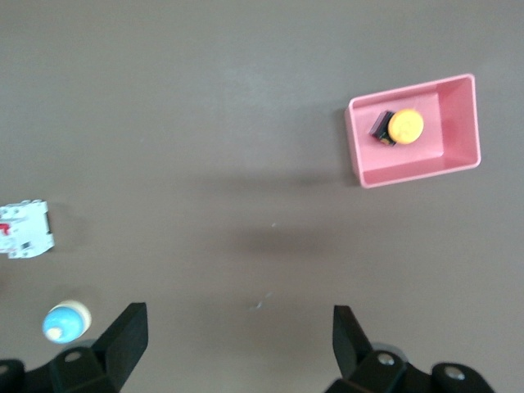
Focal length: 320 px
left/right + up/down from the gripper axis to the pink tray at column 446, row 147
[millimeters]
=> right: 267 millimeters, up: 97 millimeters
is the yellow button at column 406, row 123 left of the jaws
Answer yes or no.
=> no
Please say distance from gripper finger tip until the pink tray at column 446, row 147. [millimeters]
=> ~401 millimeters
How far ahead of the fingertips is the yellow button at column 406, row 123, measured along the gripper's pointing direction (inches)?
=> ~8.4 inches
